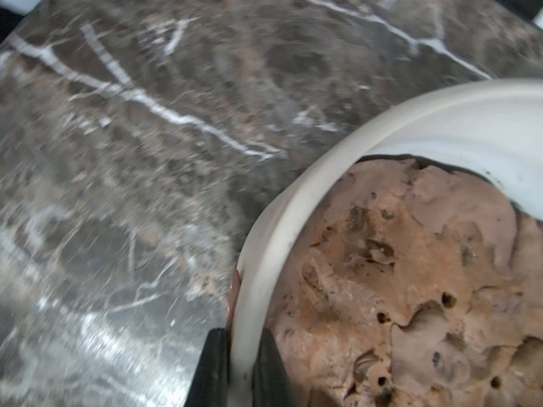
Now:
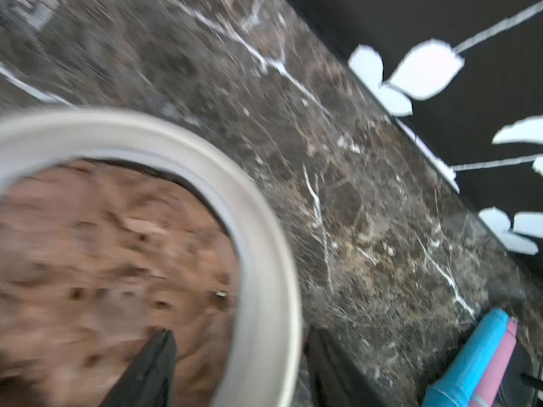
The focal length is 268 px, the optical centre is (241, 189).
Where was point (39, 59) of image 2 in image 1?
[173, 82]
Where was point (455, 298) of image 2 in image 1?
out of view
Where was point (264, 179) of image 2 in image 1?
hidden
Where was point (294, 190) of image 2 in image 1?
hidden
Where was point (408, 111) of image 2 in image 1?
out of view
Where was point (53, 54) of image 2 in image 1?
[185, 75]
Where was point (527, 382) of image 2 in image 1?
out of view
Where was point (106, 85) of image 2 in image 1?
[235, 100]
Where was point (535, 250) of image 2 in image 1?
out of view
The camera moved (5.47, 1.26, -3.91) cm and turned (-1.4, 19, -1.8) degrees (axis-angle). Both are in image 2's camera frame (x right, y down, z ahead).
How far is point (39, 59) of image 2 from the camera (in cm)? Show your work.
Match in image 1: (173, 82)
Lens distortion: small, but non-square pixels can throw off triangulation
Depth by eye ≈ 26.8 cm
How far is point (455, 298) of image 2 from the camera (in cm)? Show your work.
Match in image 1: out of view, so can't triangulate
Depth by eye ≈ 46.0 cm
